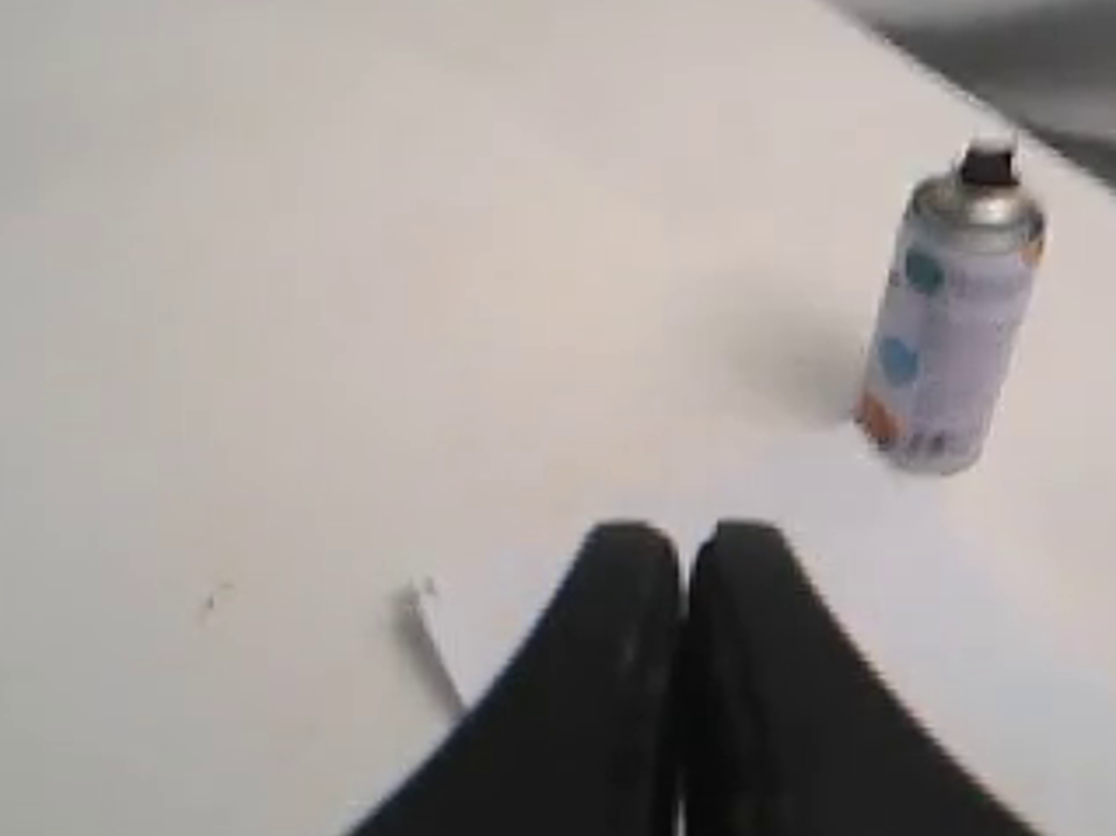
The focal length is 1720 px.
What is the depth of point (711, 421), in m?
0.788
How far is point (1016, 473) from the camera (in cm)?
78.0
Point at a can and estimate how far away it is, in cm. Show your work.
Pixel: (967, 253)
Edges: (888, 287), (1019, 322)
Span in the image = sqrt((1019 - 888)**2 + (322 - 287)**2) = 136 px
Physical span ~ 5.7 cm
Depth = focal length * physical span / span in the image = 1720 * 5.7 / 136 = 72.1 cm
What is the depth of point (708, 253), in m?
0.898
